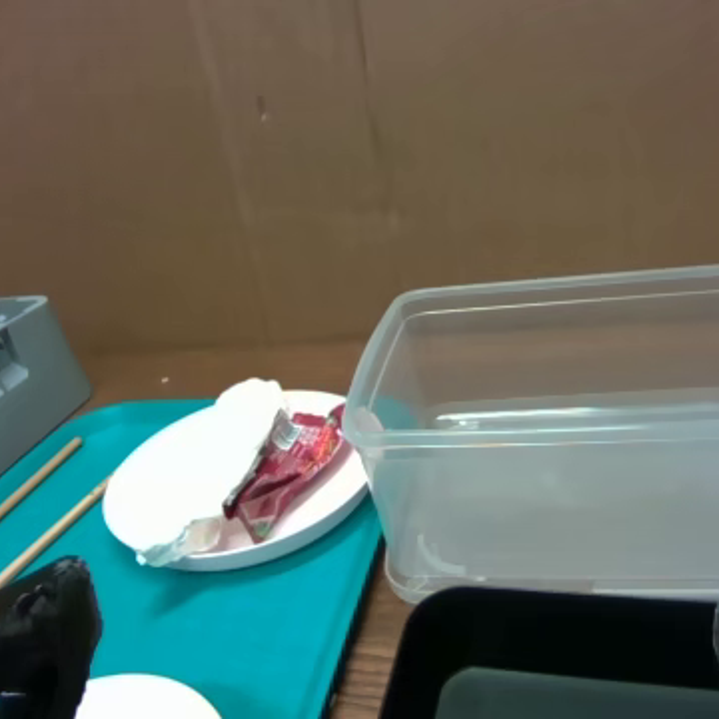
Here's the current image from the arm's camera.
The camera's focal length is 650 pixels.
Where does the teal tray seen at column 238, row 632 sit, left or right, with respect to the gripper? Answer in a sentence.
To grasp the teal tray seen at column 238, row 632, the jaws have to slide left.

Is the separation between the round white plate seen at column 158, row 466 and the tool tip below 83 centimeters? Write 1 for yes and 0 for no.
1

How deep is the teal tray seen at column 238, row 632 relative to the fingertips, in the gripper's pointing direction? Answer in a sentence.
Depth-wise, along the approach, the teal tray seen at column 238, row 632 lies in front of the fingers by 0.172 meters.

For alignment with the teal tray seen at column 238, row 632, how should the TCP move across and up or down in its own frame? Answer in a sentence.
In the gripper's frame, pointing the fingers straight at the teal tray seen at column 238, row 632 calls for a shift of 0.086 meters left and 0.197 meters down.

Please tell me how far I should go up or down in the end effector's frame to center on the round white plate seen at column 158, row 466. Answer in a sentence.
The TCP, moving up or down in gripper coordinates to center on the round white plate seen at column 158, row 466, needs to go 0.186 meters down.

